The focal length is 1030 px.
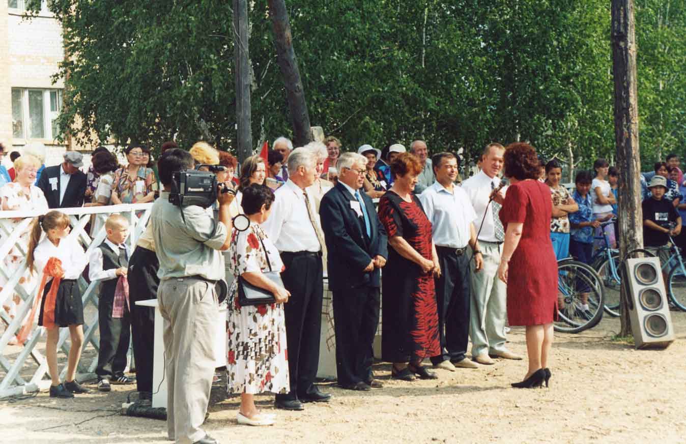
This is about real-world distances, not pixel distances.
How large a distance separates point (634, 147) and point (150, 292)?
582 cm

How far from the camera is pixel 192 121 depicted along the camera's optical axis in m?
20.3

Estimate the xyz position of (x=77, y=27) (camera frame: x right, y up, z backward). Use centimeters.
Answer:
(-555, 407, -2144)

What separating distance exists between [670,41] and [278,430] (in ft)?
110

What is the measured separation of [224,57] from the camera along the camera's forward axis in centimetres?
1973

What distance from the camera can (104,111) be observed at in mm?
20906

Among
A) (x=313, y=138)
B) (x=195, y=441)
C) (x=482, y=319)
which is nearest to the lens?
(x=195, y=441)

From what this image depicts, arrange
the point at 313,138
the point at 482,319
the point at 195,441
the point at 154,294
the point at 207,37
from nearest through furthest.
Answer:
the point at 195,441 → the point at 154,294 → the point at 482,319 → the point at 313,138 → the point at 207,37

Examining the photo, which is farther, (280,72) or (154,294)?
(280,72)

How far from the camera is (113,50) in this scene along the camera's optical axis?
21.1 metres

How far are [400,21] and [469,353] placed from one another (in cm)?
1341

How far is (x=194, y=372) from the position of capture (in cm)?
648

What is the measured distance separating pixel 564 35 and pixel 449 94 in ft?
10.5

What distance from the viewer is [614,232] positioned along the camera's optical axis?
46.3 ft

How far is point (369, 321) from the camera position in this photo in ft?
28.2

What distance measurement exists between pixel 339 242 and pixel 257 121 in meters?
11.9

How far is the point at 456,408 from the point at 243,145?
8110 millimetres

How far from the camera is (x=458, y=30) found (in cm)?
2219

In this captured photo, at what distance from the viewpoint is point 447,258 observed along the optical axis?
937cm

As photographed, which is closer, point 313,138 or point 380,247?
point 380,247

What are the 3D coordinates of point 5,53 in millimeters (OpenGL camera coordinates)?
(-9861, 4927, -30000)

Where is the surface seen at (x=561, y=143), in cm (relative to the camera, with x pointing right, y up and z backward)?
(547, 196, -2567)

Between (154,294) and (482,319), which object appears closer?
(154,294)
